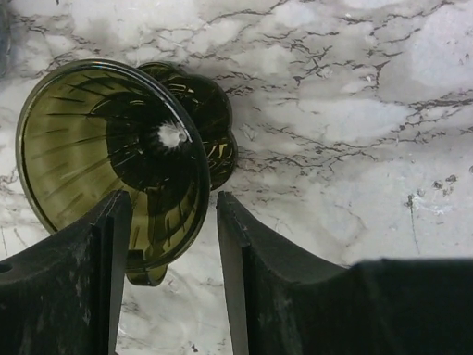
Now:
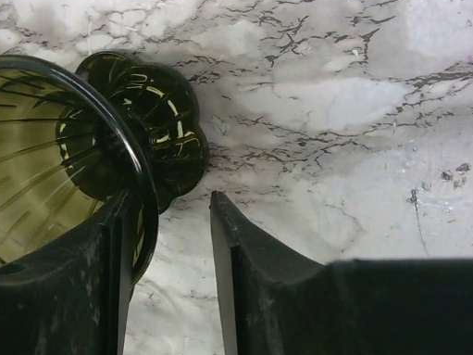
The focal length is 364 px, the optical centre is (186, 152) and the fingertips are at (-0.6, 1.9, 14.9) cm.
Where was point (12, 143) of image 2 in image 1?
[73, 134]
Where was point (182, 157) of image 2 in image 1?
[216, 157]
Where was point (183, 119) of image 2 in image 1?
[216, 125]
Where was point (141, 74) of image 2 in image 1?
[180, 84]
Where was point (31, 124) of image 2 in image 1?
[91, 119]
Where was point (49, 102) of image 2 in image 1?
[111, 101]
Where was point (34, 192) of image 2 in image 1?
[86, 179]
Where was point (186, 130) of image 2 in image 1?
[220, 134]
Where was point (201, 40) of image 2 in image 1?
[239, 59]
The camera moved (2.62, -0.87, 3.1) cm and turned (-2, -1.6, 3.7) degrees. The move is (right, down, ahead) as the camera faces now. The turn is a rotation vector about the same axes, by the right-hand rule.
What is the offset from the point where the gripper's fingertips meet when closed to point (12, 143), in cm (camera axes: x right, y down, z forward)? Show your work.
In image 1: (73, 134)
Lens distortion: small
With the camera's turn undone = (73, 134) rotated by (2, 1.6, -3.7) degrees = (83, 128)
Disparity in x = 83 - 12 = 71 px
Pixels from centre = 83 - 186 = -103 px
Depth = (focal length * move right - pixels from centre * move ahead) / disparity = (364 * 2.62 - (-103) * 3.1) / 71 = (953.68 - (-319.3)) / 71 = 1272.98 / 71 = 17.9 cm
Right of the camera = (x - centre x) * depth / focal length = (12 - 186) * 17.9 / 364 = -8.6 cm
Down from the camera = (y - centre y) * depth / focal length = (143 - 152) * 17.9 / 364 = -0.4 cm
Offset = (right, down, depth) - fingertips = (-8.6, -0.4, 17.9) - (-0.6, 1.9, 14.9) = (-8.0, -2.3, 3.0) cm
Is that point where the fingertips would close? no
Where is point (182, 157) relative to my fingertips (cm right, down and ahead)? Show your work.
In image 1: (216, 157)
Lens distortion: small
With the camera's turn undone = (216, 157) rotated by (2, 1.6, -3.7) degrees = (226, 142)
Disparity in x = 226 - 182 = 44 px
Pixels from centre = 226 - 186 = 40 px
Depth = (focal length * move right - pixels from centre * move ahead) / disparity = (364 * 2.62 - 40 * 3.1) / 44 = (953.68 - 124) / 44 = 829.68 / 44 = 18.9 cm
Right of the camera = (x - centre x) * depth / focal length = (182 - 186) * 18.9 / 364 = -0.2 cm
Down from the camera = (y - centre y) * depth / focal length = (157 - 152) * 18.9 / 364 = 0.3 cm
Offset = (right, down, depth) - fingertips = (-0.2, 0.3, 18.9) - (-0.6, 1.9, 14.9) = (0.4, -1.6, 4.0) cm
Is that point where the fingertips would close? no
